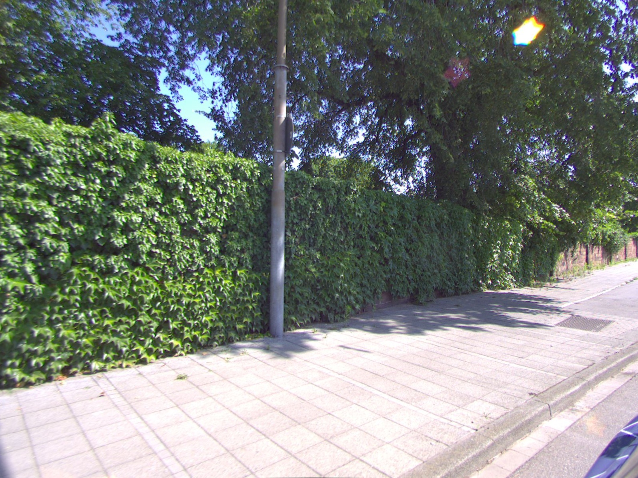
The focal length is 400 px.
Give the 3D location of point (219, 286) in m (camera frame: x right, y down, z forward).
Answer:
(-1.25, 0.57, 4.94)

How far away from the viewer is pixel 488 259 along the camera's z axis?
1097 centimetres

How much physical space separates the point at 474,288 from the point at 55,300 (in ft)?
30.6

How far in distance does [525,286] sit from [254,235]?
30.5 feet

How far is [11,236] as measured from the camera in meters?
3.54

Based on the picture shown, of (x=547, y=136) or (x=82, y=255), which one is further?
(x=547, y=136)

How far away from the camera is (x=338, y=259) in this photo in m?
6.88

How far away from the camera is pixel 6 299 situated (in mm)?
3550

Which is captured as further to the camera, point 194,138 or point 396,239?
point 396,239

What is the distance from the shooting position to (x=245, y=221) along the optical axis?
5.56m

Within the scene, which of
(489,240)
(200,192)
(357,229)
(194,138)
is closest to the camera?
(200,192)

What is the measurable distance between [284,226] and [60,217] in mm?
2950

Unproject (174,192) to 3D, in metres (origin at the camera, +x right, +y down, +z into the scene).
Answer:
(-1.72, -0.53, 4.68)

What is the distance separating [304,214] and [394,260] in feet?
8.70

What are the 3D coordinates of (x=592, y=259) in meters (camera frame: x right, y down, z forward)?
(14.74, 1.07, 21.48)

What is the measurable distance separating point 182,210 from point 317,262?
244 centimetres

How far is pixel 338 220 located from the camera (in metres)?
6.91

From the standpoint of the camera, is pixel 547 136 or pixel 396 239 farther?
pixel 547 136

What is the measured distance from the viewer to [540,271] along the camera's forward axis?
49.4ft

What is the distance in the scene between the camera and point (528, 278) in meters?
14.0

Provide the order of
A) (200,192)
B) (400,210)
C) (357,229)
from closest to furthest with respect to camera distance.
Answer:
(200,192), (357,229), (400,210)

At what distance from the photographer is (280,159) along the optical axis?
15416mm

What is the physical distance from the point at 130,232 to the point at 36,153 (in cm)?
116
